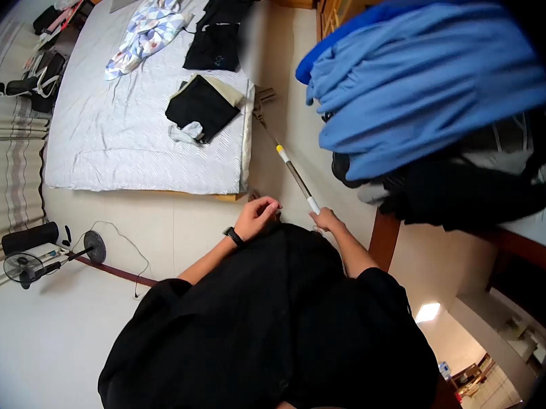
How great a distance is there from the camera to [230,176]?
969mm

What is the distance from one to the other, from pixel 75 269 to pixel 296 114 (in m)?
2.29

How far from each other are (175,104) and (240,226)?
785 mm

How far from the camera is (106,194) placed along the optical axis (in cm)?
142.9

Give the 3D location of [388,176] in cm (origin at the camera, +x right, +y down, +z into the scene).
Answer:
(35.9, -8.9, 57.6)

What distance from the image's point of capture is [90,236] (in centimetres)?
147.0

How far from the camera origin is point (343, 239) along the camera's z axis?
563 mm

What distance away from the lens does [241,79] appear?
3.038 feet

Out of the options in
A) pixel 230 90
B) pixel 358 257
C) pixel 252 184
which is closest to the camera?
pixel 358 257

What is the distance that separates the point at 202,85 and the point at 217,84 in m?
0.07

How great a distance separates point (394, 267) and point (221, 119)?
175.7cm

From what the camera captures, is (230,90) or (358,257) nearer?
(358,257)

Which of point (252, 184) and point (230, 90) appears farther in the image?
point (252, 184)

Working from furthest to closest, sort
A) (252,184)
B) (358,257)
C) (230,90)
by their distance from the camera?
(252,184)
(230,90)
(358,257)

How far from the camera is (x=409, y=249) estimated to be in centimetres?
139.4

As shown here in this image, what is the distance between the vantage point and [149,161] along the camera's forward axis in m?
0.96

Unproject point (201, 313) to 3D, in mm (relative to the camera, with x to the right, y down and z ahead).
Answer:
(-97, 149, 246)

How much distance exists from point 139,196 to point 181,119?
89.6 centimetres

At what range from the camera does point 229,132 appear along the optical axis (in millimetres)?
945

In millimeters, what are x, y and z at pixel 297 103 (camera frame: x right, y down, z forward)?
(176, -699, 1316)

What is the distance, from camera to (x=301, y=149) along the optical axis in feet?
4.79

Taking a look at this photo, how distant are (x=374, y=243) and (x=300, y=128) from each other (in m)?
1.01

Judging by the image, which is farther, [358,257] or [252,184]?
[252,184]
